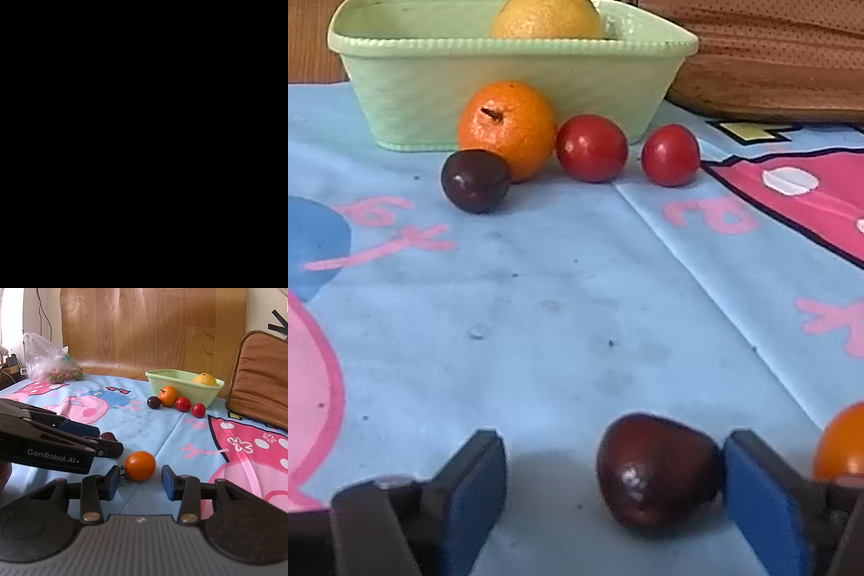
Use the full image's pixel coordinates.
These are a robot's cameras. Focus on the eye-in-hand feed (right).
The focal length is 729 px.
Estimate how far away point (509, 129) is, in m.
0.277
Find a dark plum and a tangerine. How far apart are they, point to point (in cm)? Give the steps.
Dark plum: at (655, 472), depth ~ 14.5 cm
Tangerine: at (507, 126), depth ~ 27.7 cm
Offset in the image plane ~ 11.2 cm
Depth offset = 27.7 - 14.5 = 13.2 cm
Straight-line distance = sqrt(offset in the image plane**2 + depth offset**2) = sqrt(11.2**2 + 13.2**2) = 17.3 cm
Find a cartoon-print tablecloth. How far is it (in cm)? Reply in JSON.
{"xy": [507, 313], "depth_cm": 21.7}
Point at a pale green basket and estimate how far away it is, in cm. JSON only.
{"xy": [507, 67], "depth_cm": 28.9}
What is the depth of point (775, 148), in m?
0.362
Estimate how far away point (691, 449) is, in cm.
14.9
